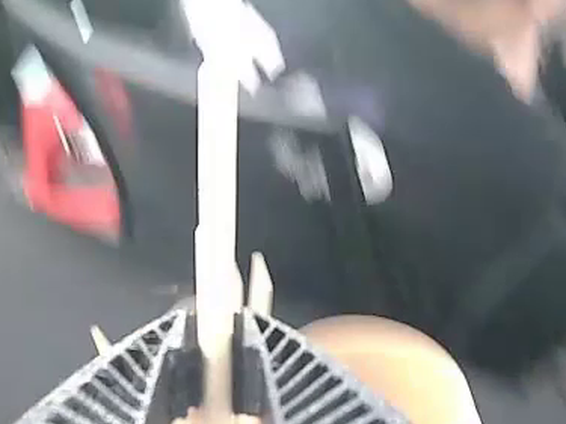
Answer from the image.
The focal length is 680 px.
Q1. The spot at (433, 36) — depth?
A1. 54.7 centimeters.

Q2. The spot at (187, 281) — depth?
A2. 57.2 centimeters.

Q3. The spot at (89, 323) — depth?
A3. 52.2 centimeters.

